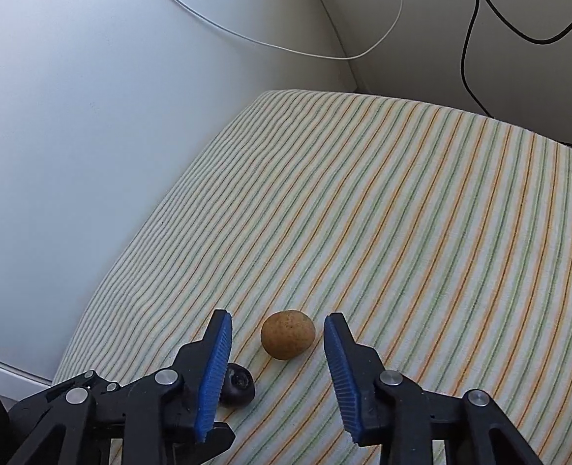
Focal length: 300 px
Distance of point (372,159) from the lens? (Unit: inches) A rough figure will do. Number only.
8
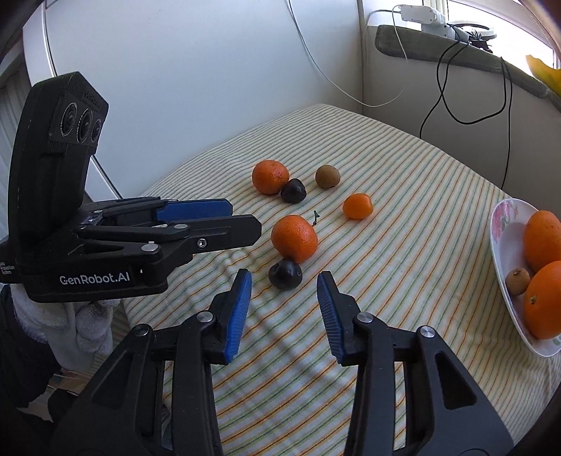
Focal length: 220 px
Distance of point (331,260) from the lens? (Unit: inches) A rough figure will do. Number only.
7
